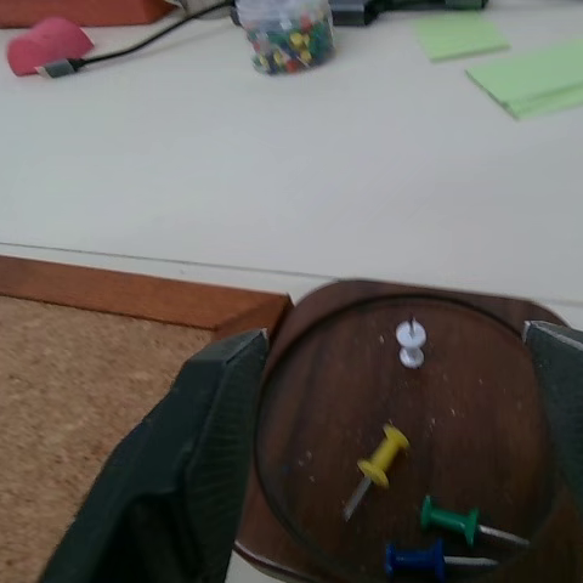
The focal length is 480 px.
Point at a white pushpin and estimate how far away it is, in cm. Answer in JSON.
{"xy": [412, 337], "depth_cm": 16.1}
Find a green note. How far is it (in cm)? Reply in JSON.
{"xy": [442, 43], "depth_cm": 37.6}
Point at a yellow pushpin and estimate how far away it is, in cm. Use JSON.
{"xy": [374, 468], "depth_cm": 13.3}
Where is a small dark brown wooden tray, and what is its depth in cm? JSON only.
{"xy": [469, 412], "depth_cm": 14.4}
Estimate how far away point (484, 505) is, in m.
0.125
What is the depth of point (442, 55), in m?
0.360
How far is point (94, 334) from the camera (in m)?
0.177
